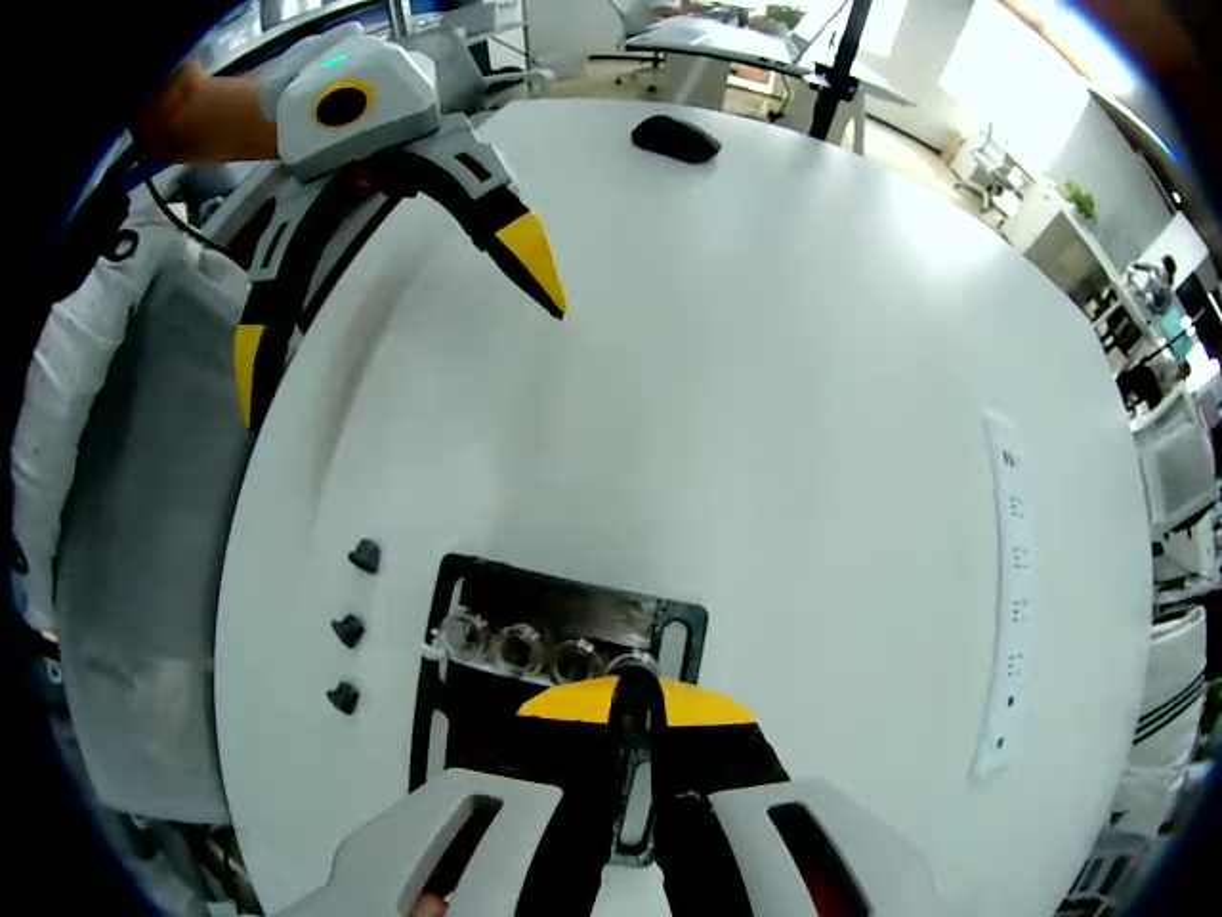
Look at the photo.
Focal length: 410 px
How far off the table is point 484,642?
5.0 centimeters
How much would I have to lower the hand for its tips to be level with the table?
6.6 centimeters
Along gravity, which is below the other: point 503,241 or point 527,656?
point 527,656
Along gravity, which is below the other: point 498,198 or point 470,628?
point 470,628
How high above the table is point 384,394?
0.0 centimeters
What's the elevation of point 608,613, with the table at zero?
4.4 centimeters
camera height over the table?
20.3 centimeters
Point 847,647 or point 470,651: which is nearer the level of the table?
point 847,647
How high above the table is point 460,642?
5.1 centimeters
